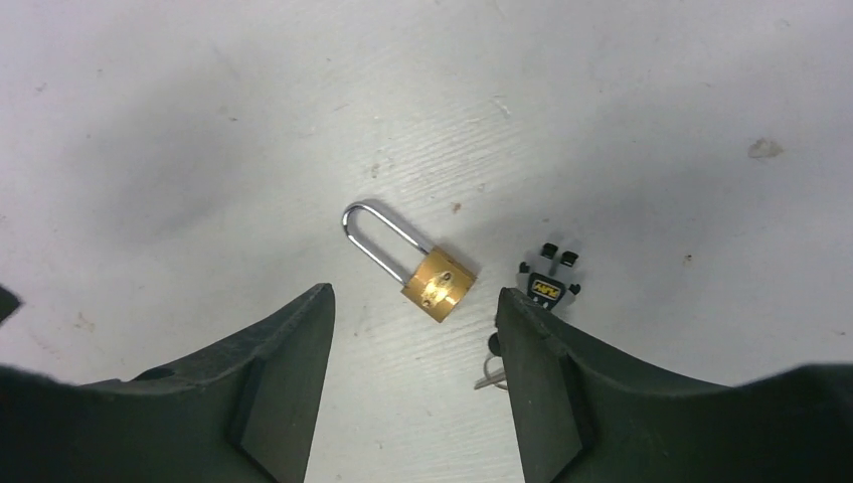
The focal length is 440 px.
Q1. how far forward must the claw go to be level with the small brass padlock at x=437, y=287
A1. 3.7 cm

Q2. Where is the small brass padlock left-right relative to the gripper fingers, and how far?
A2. right 1.0 cm

